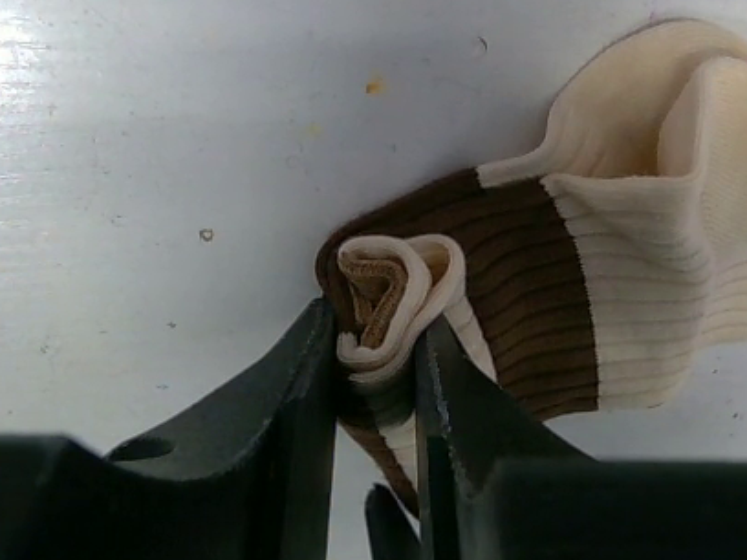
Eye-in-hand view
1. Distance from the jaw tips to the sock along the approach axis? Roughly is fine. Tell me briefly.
0.03 m.
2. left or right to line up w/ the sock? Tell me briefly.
Going by the photo, right.
